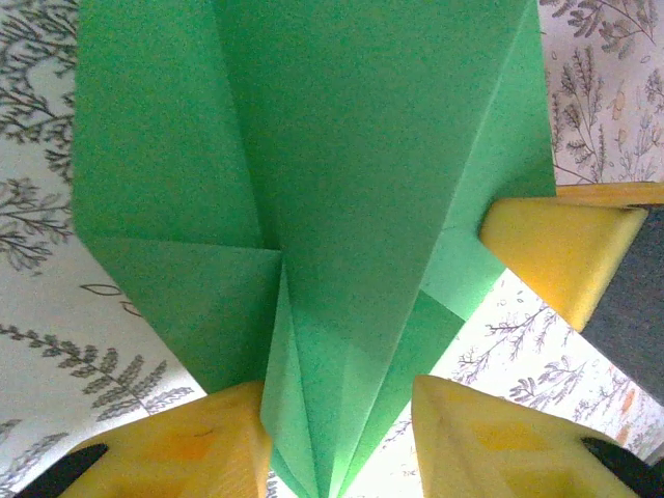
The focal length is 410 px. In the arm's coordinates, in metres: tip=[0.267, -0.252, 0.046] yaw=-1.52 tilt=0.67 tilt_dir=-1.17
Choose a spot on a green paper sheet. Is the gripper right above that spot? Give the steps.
Green paper sheet: at (347, 137)
Spot straight below the gripper: (343, 397)
Error right in the image ~ 0.002 m
Error up in the image ~ 0.058 m
Image right, in the arm's axes = (cos(yaw), sin(yaw)) = (cos(-1.52), sin(-1.52)) = (0.051, -0.999)
Image up, in the arm's axes = (-sin(yaw), cos(yaw)) = (0.999, 0.051)
Move = error right * image right + error up * image up = 0.002 * (0.051, -0.999) + 0.058 * (0.999, 0.051) = (0.058, 0.001) m
New position = tip + move = (0.267, -0.252) + (0.058, 0.001) = (0.325, -0.251) m
Length of the move = sqrt(0.058**2 + 0.001**2) = 0.058 m
Lined up (within 0.02 m)? 0.058 >= 0.02, so no
